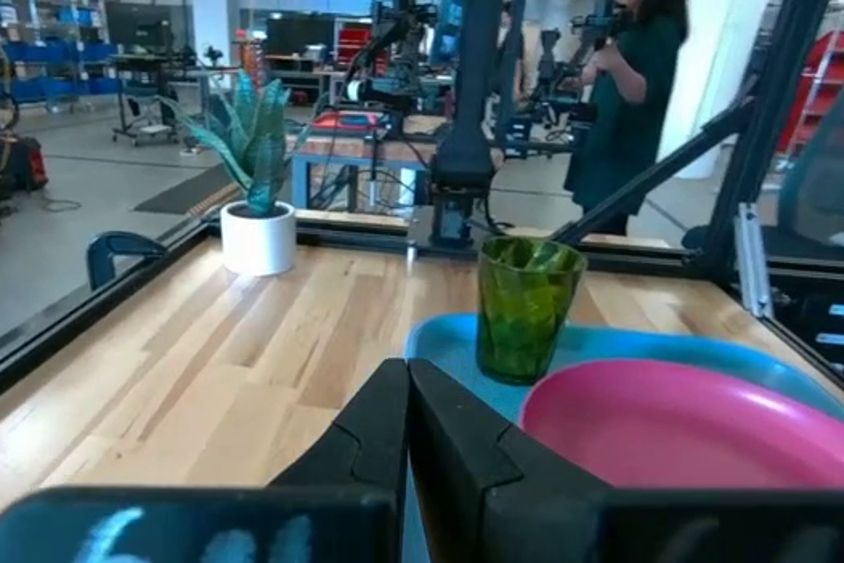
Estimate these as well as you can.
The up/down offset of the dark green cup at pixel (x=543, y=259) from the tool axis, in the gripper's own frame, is 0.08 m down.
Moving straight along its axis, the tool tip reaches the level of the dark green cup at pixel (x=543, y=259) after 0.36 m.
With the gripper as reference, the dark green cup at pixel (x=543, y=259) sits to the right.
